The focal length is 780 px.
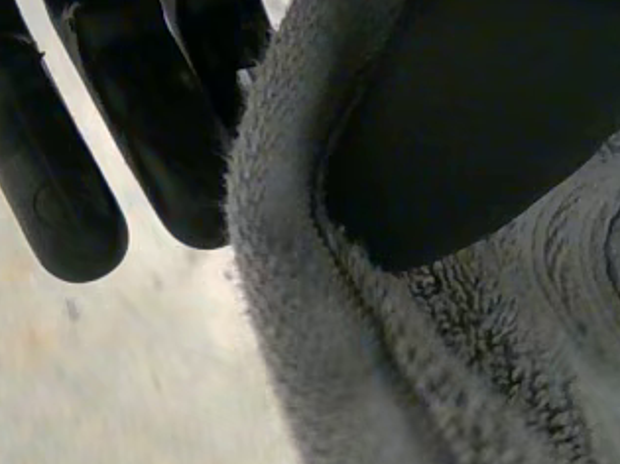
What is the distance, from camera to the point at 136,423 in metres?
0.527

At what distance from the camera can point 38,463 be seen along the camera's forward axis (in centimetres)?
50.5

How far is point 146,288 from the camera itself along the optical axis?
1.925ft

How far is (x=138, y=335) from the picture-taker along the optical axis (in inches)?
22.22

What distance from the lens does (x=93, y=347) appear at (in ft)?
1.821

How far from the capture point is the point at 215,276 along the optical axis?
60.0cm

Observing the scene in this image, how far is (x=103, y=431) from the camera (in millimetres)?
521

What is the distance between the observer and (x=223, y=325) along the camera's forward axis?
1.888ft

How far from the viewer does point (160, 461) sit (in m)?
0.513
